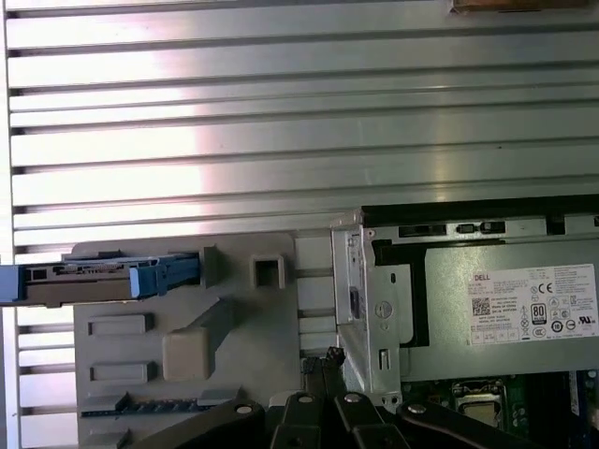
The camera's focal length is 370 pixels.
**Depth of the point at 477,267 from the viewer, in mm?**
roughly 213 millimetres

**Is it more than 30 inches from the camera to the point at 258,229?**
no

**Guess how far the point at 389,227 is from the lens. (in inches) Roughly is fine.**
roughly 8 inches

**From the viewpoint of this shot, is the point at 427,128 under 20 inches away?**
yes

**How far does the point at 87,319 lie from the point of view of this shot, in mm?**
roughly 347 millimetres

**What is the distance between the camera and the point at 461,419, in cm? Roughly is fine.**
roughly 11 centimetres

